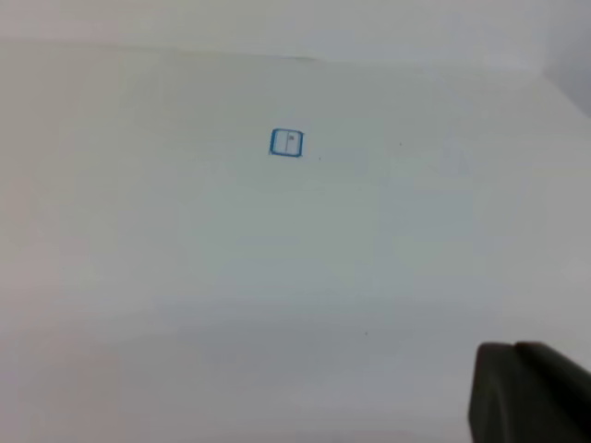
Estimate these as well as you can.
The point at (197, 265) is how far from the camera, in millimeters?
343 millimeters
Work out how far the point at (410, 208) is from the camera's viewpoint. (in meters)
0.42 meters
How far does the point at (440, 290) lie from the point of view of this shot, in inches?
14 inches
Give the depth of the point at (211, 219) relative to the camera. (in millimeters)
377 millimeters
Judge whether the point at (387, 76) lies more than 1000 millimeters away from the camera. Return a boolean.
false
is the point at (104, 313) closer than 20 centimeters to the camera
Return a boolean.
false
